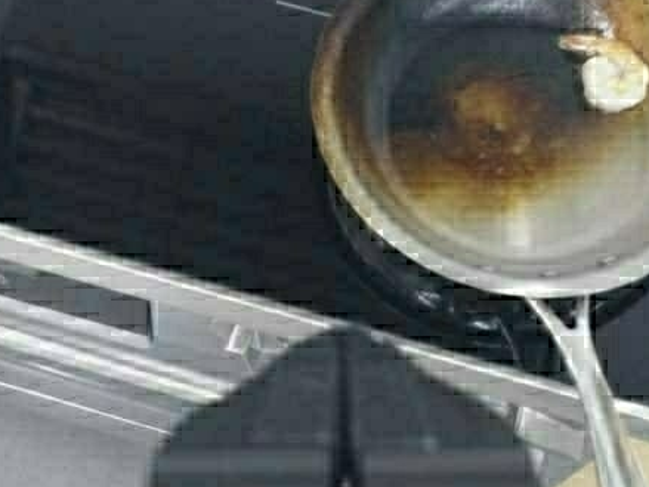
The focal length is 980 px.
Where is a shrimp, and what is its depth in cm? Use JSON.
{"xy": [617, 77], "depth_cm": 49.6}
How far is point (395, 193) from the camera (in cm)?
47.0
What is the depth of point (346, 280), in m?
0.462
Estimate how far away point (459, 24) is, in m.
0.509
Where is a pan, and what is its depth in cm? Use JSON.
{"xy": [528, 111], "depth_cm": 50.3}
